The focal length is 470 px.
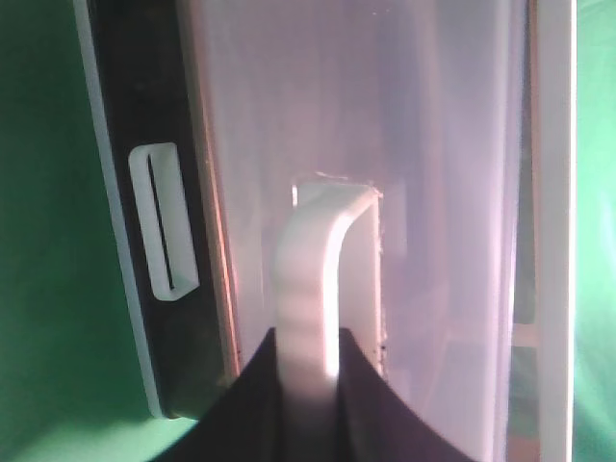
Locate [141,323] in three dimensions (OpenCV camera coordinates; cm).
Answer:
(-13.2, 8.6, 37.2)

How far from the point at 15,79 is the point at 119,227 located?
0.396ft

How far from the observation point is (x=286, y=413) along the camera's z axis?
89 mm

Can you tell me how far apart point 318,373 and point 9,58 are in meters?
0.309

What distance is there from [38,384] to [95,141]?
17.1 centimetres

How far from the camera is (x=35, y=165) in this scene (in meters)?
0.310

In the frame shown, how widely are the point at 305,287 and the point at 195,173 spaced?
9.79 inches

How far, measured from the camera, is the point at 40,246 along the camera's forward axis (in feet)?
1.020

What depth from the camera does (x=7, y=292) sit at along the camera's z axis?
290 millimetres

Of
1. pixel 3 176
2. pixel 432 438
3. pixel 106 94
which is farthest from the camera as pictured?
pixel 106 94

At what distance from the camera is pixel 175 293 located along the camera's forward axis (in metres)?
0.324

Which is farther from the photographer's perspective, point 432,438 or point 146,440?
point 146,440

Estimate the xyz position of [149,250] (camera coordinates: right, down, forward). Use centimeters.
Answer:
(-10.7, 2.5, 31.7)

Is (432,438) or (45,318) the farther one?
(45,318)

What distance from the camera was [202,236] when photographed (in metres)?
0.328

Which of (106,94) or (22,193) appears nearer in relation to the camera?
(22,193)

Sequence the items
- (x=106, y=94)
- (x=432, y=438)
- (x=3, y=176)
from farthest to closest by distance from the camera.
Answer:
(x=106, y=94) → (x=3, y=176) → (x=432, y=438)

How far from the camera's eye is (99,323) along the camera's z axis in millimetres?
350

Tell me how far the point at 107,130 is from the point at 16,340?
0.153 meters

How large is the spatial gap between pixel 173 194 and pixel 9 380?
0.489ft

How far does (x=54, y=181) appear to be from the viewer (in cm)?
32.2

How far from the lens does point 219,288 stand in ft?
1.075

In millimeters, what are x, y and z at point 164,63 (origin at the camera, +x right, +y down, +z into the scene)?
(-96, -99, 312)
